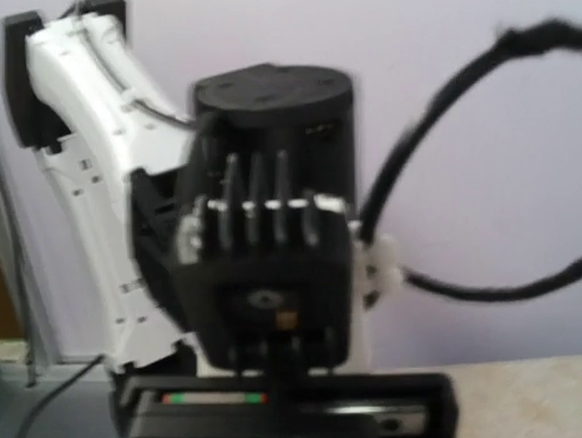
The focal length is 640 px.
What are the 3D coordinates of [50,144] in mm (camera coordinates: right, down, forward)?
(-183, -58, 463)

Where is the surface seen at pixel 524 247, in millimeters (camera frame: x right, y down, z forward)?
(261, 31, 693)

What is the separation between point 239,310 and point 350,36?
54.7 cm

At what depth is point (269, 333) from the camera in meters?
0.14

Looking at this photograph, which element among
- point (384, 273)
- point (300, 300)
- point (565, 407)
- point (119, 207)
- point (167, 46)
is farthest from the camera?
point (167, 46)

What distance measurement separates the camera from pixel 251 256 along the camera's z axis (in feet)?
0.38

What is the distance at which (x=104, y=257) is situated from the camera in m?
0.48

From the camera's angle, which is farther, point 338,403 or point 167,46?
point 167,46

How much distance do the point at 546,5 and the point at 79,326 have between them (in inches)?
26.54

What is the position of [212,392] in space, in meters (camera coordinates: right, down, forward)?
(-0.023, 0.051, 0.181)

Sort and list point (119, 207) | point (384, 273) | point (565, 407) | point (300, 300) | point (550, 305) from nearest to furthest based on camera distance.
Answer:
point (300, 300), point (384, 273), point (119, 207), point (565, 407), point (550, 305)

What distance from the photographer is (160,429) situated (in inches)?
6.54

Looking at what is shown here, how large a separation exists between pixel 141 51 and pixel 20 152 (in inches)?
7.80

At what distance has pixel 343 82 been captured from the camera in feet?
0.75

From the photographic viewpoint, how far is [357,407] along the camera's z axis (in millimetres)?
176

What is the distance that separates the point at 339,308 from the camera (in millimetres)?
131

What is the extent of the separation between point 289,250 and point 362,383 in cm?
8.1

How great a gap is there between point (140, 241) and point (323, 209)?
0.650ft

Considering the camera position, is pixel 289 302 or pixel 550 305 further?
pixel 550 305

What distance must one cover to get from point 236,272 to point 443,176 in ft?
1.92

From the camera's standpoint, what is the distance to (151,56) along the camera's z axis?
26.33 inches

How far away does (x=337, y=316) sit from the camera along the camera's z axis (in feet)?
0.44

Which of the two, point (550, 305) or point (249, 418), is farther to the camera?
point (550, 305)
